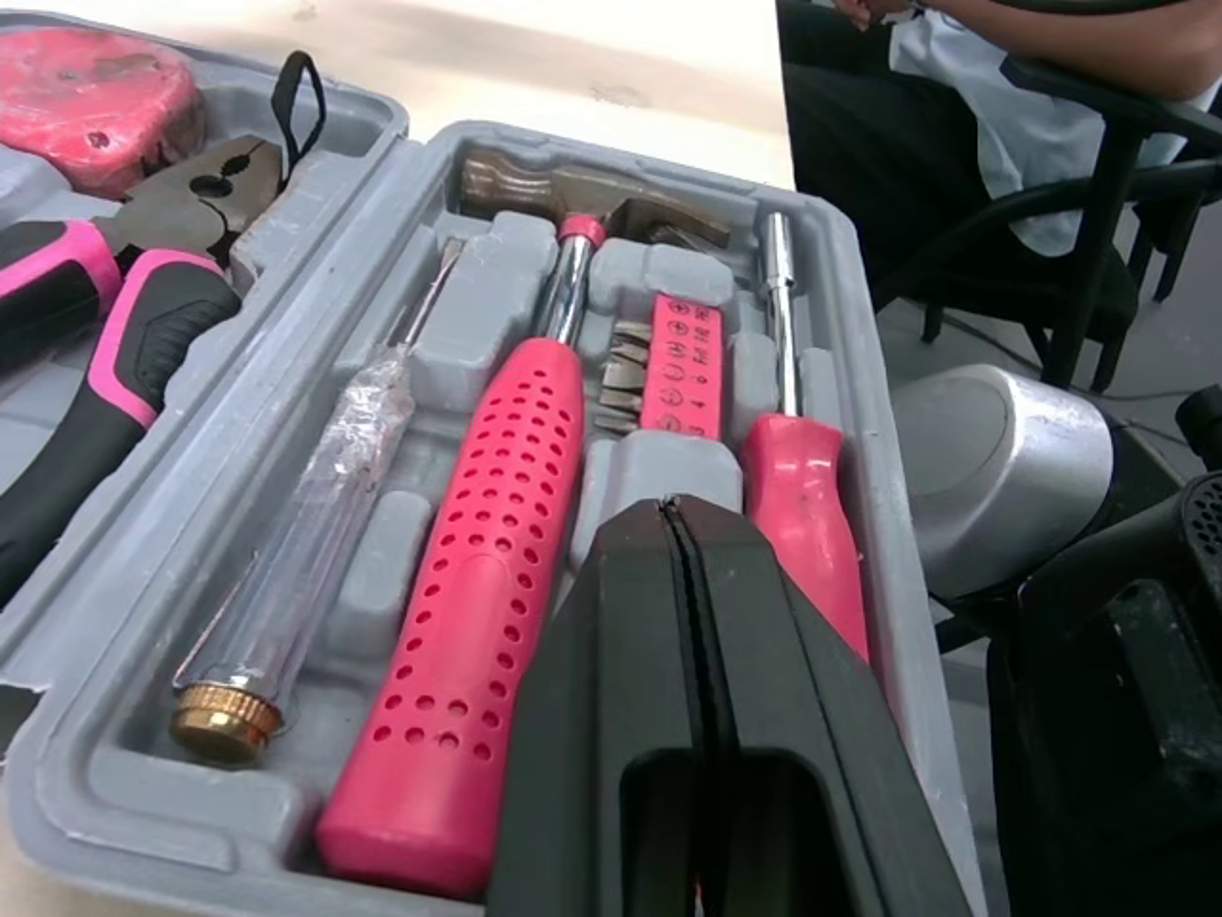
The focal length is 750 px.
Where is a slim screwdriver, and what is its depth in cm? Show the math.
Location: (791, 449)
Endpoints: (743, 447), (839, 433)
Span in pixels = sqrt((839 - 743)^2 + (447 - 433)^2) = 97 px
True span: about 1.9 cm
Depth = focal length * true span / span in pixels = 750 * 1.9 / 97 = 14.7 cm
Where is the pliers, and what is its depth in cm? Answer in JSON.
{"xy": [142, 268], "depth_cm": 13.8}
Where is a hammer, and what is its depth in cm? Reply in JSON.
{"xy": [413, 810], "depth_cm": 8.5}
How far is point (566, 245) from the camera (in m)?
0.181
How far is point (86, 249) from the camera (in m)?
0.140
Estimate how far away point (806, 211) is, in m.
0.210
